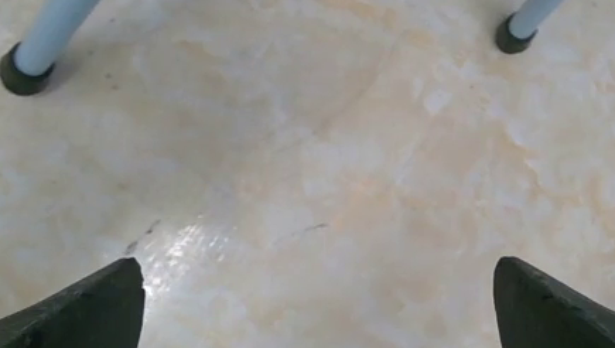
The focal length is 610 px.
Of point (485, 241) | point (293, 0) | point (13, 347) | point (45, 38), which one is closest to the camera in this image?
point (13, 347)

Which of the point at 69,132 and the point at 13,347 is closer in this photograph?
the point at 13,347

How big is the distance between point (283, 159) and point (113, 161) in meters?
0.081

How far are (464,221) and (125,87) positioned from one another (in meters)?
0.194

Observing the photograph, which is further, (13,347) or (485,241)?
(485,241)

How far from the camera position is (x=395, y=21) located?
318 mm

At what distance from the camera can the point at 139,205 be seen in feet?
0.958

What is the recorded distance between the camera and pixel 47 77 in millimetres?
262

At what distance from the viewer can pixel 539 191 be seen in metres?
0.355

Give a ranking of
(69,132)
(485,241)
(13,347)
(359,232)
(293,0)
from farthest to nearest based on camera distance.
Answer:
(485,241), (359,232), (293,0), (69,132), (13,347)

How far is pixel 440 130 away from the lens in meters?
0.332

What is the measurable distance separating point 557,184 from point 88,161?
10.26 inches

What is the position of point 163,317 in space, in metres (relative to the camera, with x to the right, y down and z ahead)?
(-0.070, 0.070, 0.301)

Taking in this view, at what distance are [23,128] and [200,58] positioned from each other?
0.084 m

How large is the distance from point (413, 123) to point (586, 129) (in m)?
0.115

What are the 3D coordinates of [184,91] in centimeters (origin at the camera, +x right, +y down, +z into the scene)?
(-5.8, -3.9, 29.2)

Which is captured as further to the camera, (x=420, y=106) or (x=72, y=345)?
(x=420, y=106)

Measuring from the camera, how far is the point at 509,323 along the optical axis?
0.133m

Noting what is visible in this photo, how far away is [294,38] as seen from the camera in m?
0.304

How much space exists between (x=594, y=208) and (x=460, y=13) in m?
0.149

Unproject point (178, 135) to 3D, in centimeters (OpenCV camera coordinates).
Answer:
(-6.1, -1.8, 29.4)

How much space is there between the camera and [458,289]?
1.137 ft

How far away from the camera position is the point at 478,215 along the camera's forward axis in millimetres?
345
